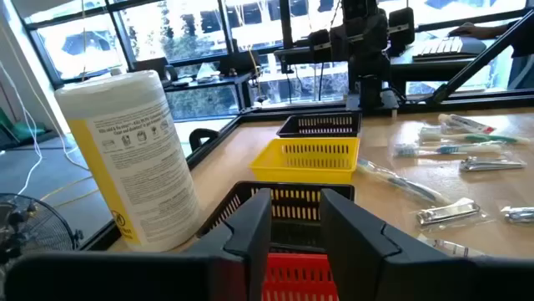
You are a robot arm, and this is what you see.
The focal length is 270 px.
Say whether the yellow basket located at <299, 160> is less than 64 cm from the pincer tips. yes
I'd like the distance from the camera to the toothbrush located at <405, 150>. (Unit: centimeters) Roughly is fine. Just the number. 48
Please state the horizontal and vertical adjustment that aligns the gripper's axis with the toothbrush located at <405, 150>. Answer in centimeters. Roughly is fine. 23 right, 10 down
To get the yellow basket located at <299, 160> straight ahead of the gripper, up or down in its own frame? down
